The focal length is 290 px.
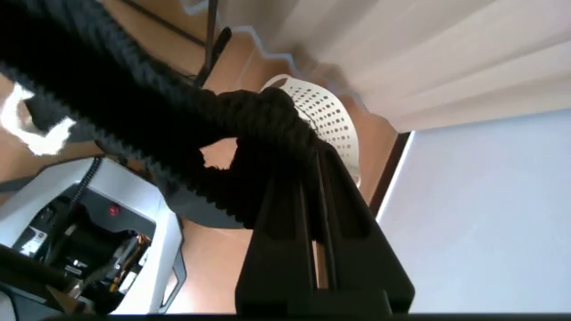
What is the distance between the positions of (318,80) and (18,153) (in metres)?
1.194

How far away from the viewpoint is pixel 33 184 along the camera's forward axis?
0.826 m

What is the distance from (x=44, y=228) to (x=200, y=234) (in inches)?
19.96

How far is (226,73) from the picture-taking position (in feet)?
4.065

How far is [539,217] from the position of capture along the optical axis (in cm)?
74.8

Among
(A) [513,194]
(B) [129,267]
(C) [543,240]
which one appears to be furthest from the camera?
(B) [129,267]

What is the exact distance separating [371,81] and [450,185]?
0.494 m

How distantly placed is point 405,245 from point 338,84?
2.413ft

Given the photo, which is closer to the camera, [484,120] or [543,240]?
[543,240]

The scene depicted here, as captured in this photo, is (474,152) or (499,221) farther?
(474,152)

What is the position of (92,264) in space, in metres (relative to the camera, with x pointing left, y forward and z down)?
(0.592, 0.882, 0.318)

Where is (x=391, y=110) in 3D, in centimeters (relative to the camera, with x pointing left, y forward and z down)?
(-48.1, 132.8, -23.0)

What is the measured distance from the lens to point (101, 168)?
2.828ft

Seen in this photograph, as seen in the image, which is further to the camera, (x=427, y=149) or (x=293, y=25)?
(x=427, y=149)

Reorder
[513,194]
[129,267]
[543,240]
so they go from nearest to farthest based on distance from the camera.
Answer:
1. [543,240]
2. [513,194]
3. [129,267]

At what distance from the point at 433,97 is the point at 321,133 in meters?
0.444

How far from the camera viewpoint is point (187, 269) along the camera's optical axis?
1162 mm

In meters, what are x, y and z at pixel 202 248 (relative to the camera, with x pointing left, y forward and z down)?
(0.336, 1.183, 0.357)

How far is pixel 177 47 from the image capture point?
1182mm

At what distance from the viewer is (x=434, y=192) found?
1.104 meters

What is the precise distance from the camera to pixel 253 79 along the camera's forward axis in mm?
1274

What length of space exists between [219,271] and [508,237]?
3.284 feet

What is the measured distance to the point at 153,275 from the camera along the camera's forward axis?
893 millimetres
